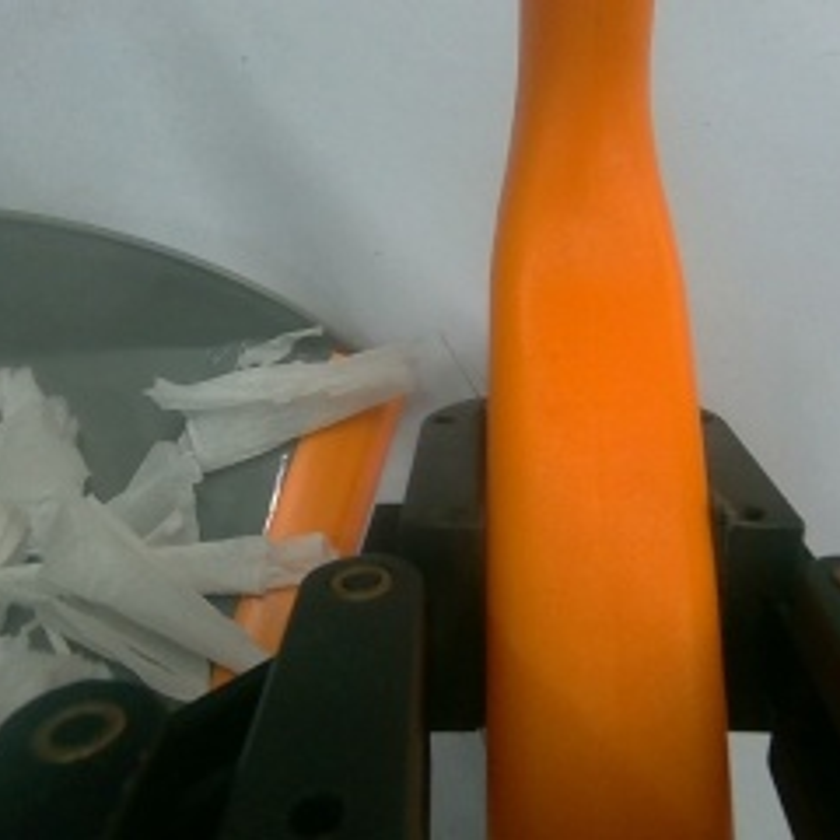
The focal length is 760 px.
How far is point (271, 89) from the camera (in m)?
0.199
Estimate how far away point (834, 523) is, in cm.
15.9
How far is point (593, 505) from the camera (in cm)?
7.7
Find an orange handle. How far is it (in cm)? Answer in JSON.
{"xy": [607, 743], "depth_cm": 6.9}
